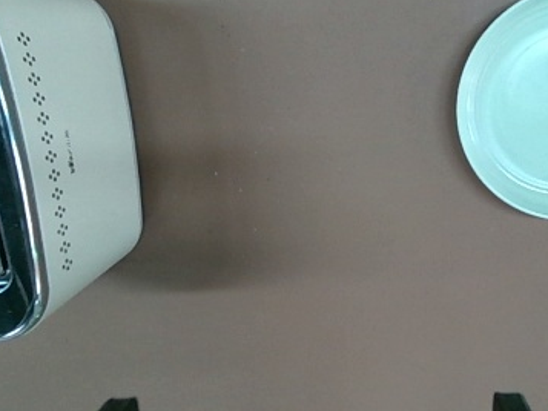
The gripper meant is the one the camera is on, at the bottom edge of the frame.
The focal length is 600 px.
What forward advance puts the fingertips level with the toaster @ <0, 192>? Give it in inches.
about 8.7in
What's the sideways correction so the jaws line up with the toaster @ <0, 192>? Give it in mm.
left: 220mm
